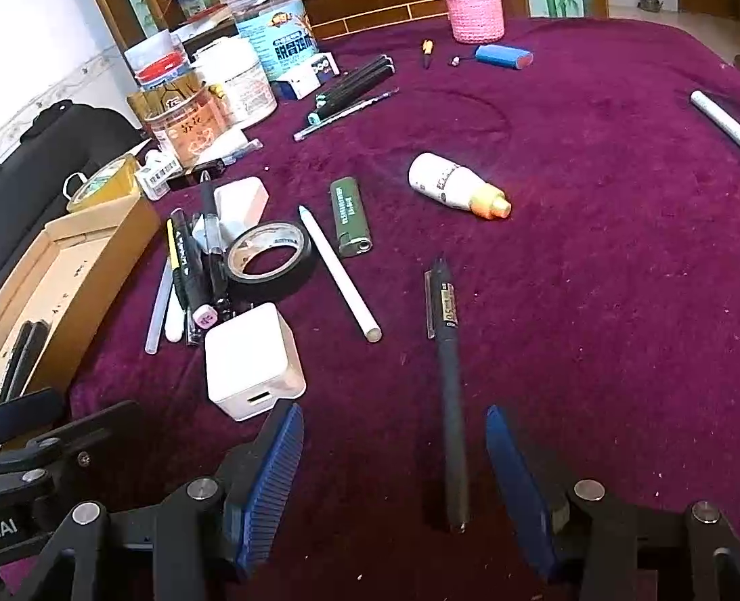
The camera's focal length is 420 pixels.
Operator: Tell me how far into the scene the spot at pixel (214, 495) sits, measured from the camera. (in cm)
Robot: 7.2 cm
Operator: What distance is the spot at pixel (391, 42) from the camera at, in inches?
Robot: 22.4 in
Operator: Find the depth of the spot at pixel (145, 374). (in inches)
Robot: 9.6 in
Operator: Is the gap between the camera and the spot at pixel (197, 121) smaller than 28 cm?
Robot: No
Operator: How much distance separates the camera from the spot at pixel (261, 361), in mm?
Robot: 195 mm
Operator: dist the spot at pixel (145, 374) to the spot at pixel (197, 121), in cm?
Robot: 30.1 cm
